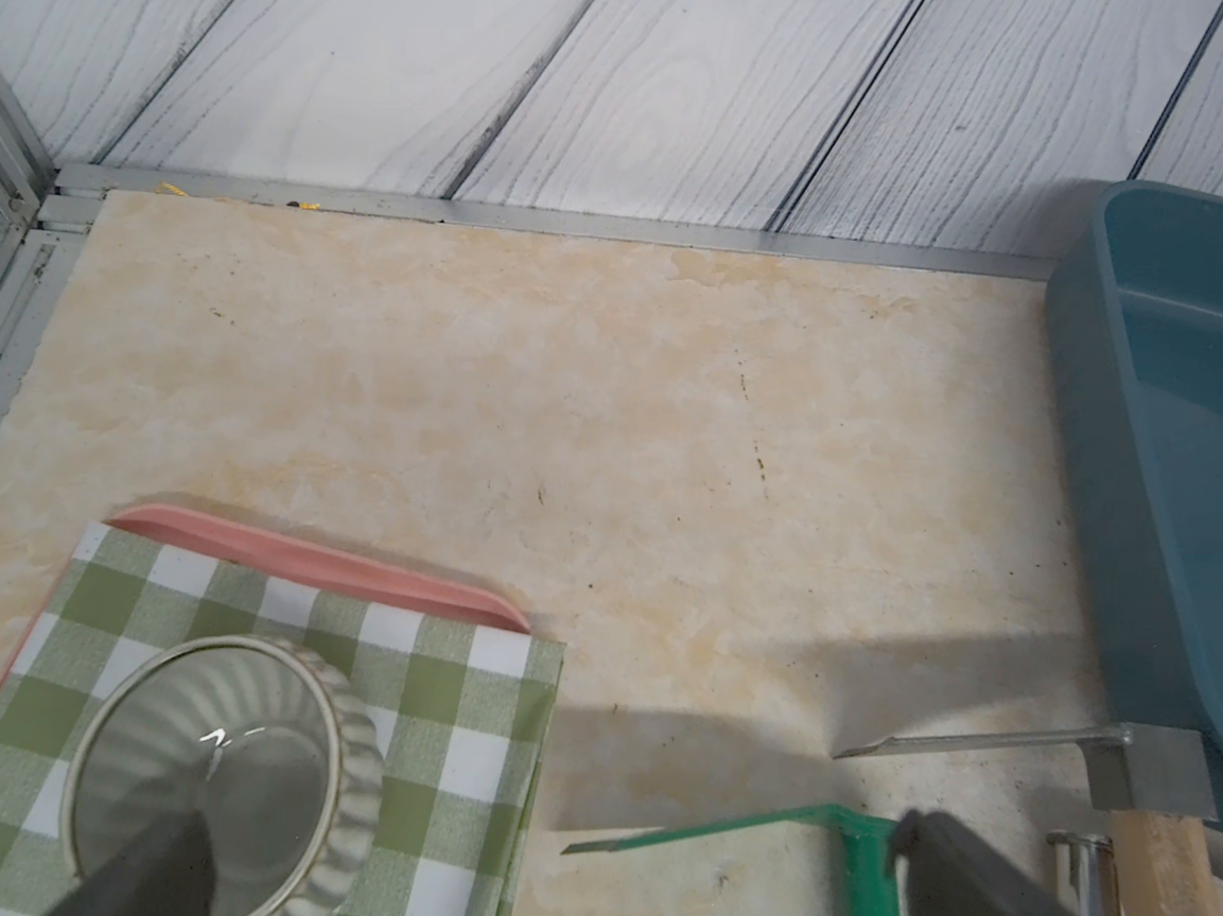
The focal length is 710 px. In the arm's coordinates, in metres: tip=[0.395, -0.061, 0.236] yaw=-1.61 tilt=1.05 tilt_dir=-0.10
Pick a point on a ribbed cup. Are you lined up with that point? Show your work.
Ribbed cup: at (223, 772)
Where the gripper would land, going straight down: (469, 890)
Gap right in the image: about -0.102 m
Gap up in the image: about 0.038 m
Image right, in the arm's axes = (cos(yaw), sin(yaw)) = (cos(-1.61), sin(-1.61)) = (-0.039, -0.999)
Image up, in the arm's axes = (-sin(yaw), cos(yaw)) = (0.999, -0.039)
Move = gap right * image right + gap up * image up = -0.102 * (-0.039, -0.999) + 0.038 * (0.999, -0.039) = (0.042, 0.100) m
Target = tip + move = (0.395, -0.061) + (0.042, 0.100) = (0.437, 0.039) m
Distance to move = sqrt(0.042^2 + 0.100^2) = 0.108 m
Lined up (within 0.02 m)? 0.108 >= 0.02, so no
